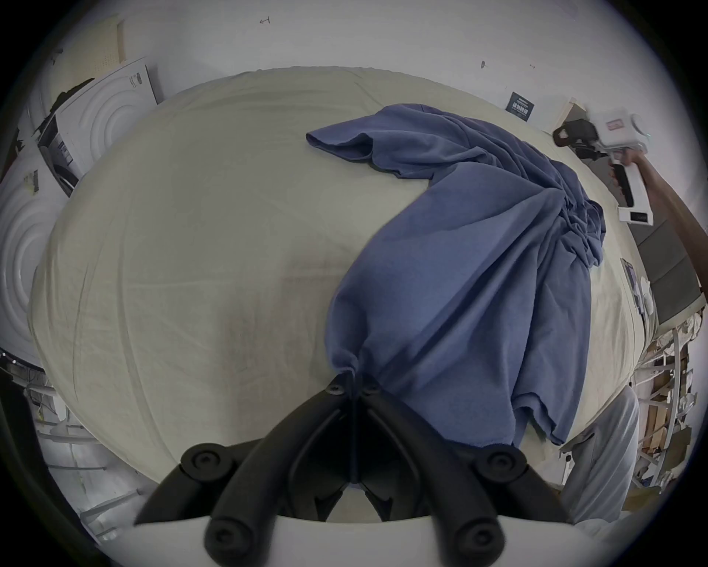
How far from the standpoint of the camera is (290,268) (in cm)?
13.5

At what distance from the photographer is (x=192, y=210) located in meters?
0.146

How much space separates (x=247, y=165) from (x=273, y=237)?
10.4cm

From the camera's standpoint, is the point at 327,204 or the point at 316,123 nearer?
the point at 327,204

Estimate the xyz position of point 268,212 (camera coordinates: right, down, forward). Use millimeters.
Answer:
(-67, -56, 149)

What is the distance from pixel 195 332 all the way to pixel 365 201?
0.162 metres

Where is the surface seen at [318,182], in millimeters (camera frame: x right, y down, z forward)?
(-31, -88, 166)

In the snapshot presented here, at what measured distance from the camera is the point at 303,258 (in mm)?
138

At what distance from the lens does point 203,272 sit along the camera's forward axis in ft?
0.417

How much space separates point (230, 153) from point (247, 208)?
106mm

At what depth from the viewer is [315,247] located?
14.3 cm

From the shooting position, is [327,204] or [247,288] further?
[327,204]

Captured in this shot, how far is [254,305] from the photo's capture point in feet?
0.406

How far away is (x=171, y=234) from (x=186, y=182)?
0.075m

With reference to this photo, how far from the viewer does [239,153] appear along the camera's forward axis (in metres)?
0.181

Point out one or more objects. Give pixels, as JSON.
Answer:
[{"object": "crumpled blue short-sleeved shirt", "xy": [471, 269]}]

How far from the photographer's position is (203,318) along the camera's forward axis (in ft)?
0.381

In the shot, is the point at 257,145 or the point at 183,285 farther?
the point at 257,145
